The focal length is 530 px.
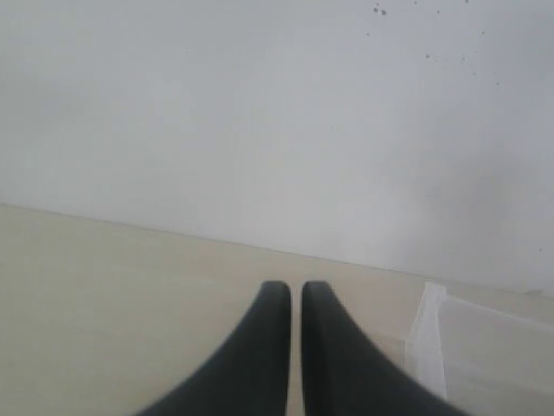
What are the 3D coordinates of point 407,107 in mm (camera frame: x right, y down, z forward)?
(146, -112, 590)

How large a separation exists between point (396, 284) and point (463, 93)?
24.7 centimetres

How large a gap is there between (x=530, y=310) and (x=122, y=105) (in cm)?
55.7

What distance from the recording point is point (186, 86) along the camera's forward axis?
61.0 cm

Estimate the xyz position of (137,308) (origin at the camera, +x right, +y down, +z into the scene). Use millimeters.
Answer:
(-138, 100, 542)

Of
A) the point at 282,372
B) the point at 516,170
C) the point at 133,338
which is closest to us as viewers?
the point at 282,372

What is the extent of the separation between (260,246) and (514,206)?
31.6cm

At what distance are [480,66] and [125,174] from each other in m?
0.43

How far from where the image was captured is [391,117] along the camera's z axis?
597 mm

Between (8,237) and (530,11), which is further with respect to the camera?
(8,237)

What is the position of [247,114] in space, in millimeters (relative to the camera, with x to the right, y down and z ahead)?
(-34, -107, 616)

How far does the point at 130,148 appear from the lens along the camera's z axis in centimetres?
65.5

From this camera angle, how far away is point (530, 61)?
1.816 feet

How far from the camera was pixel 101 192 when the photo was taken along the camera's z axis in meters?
0.69

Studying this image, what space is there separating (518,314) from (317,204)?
28.1cm

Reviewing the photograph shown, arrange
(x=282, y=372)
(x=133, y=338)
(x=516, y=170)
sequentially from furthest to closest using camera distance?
(x=516, y=170), (x=133, y=338), (x=282, y=372)

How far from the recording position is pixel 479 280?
26.88 inches

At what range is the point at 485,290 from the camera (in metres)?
0.70

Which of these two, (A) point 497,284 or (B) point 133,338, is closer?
(B) point 133,338

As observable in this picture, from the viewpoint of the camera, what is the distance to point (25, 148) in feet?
2.20

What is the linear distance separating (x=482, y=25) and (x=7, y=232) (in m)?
0.58

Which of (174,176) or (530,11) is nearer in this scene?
(530,11)

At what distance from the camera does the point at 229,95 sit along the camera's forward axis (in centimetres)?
60.8
